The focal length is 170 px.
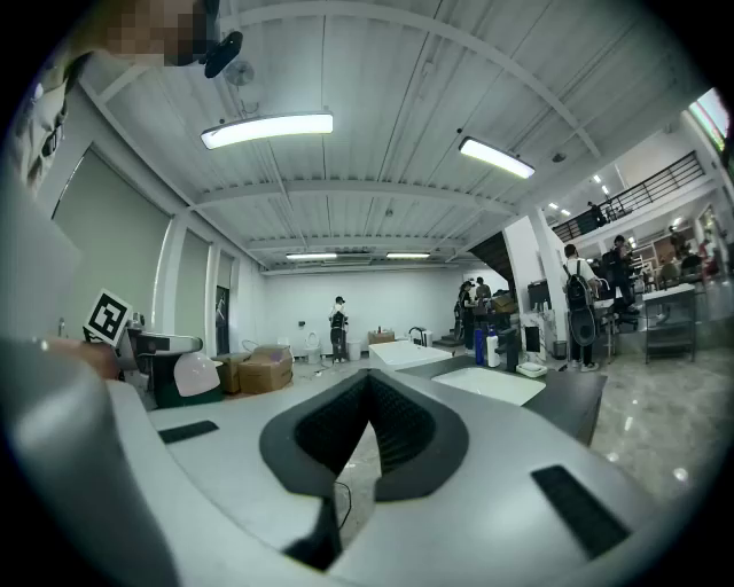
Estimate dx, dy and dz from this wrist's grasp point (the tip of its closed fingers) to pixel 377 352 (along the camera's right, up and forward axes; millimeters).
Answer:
(176, -948, 2562)

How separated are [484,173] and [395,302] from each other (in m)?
4.66

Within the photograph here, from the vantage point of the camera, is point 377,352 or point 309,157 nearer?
point 309,157

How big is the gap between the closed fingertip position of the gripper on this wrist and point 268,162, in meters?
2.89

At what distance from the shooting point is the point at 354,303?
595.1cm

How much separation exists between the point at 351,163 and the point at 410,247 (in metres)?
3.60

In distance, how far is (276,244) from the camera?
13.672ft

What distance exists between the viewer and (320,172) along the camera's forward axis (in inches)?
89.49

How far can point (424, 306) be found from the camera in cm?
631.1

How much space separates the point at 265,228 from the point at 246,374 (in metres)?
3.11

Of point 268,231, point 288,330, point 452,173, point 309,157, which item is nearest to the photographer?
point 309,157

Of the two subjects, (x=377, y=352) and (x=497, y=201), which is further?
(x=497, y=201)

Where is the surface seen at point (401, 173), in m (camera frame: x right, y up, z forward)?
(0.548, 1.834, 2.429)

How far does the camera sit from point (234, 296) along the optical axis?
3.98 metres

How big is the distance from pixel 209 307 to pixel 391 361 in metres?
3.80

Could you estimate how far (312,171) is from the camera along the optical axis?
2.23m

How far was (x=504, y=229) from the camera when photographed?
12.431ft

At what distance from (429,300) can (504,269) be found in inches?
115.49

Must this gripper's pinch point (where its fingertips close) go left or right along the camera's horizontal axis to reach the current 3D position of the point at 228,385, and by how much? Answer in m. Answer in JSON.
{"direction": "left", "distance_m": 2.440}

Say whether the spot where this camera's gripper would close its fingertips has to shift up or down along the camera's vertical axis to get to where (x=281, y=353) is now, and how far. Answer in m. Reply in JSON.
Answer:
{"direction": "down", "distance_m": 1.181}

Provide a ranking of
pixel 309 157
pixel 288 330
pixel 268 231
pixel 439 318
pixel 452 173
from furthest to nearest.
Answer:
pixel 439 318 > pixel 288 330 > pixel 268 231 > pixel 452 173 > pixel 309 157

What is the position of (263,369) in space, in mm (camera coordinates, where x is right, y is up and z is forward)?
(-1773, -1368, 2558)

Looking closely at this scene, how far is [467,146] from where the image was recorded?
1.49 m

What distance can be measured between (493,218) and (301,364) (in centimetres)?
668.3

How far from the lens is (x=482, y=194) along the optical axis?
9.466 feet

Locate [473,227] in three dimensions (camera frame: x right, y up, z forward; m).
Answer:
(3.000, 1.762, 4.345)

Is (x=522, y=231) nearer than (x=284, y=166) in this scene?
No
